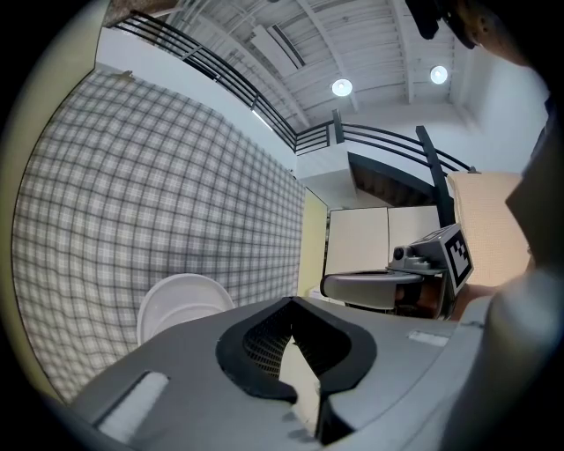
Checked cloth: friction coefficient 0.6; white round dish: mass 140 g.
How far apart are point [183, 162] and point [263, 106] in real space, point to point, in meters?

around 2.22 m

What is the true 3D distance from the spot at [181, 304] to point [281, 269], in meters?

around 0.83 m

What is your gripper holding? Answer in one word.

Nothing

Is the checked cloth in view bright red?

No, it's grey and white.

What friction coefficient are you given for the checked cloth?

A coefficient of 0.6

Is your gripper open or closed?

Your gripper is open.

